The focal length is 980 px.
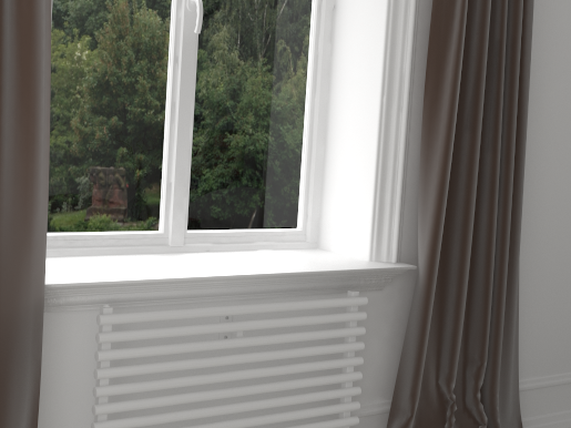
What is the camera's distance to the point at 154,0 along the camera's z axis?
3.04 meters

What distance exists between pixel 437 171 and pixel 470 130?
7.1 inches

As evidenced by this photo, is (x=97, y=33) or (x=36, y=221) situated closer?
(x=36, y=221)

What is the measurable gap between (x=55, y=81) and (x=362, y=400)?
4.61ft

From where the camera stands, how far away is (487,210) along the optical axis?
3229mm

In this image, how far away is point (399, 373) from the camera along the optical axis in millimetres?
3214

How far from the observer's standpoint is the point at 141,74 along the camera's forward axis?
3.04 meters

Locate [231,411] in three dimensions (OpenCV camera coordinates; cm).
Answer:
(-15, 56, 282)

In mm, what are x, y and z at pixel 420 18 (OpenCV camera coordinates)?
(441, -638, 3180)

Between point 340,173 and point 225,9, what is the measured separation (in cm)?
67

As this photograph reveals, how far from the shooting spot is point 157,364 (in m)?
2.67

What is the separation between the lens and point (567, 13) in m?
3.57

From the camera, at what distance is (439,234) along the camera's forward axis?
3.12 m

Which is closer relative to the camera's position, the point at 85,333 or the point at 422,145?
the point at 85,333

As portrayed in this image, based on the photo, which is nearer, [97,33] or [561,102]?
[97,33]

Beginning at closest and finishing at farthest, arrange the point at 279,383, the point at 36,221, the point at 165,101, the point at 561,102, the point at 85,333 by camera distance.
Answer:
the point at 36,221 < the point at 85,333 < the point at 279,383 < the point at 165,101 < the point at 561,102

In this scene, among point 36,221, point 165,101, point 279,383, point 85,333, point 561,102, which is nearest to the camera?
point 36,221

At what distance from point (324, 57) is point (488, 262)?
35.2 inches

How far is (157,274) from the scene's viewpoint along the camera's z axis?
8.95ft

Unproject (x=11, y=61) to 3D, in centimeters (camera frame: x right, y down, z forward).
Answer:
(-65, -36, 233)

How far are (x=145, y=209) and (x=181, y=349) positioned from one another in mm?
584

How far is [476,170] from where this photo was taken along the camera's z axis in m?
3.16

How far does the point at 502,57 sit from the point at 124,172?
1.27 m
